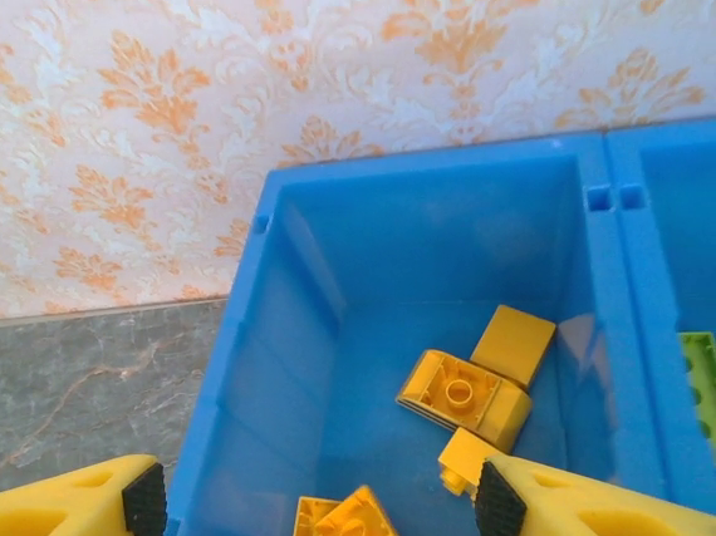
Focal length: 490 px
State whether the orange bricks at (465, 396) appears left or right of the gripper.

right

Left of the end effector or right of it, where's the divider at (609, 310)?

right

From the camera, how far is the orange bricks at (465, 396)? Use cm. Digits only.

24.9

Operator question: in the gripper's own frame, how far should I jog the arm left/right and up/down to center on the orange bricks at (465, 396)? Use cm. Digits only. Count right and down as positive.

(7.4, 8.4)

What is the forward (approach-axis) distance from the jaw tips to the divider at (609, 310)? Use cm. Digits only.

7.3

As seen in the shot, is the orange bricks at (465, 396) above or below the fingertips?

above

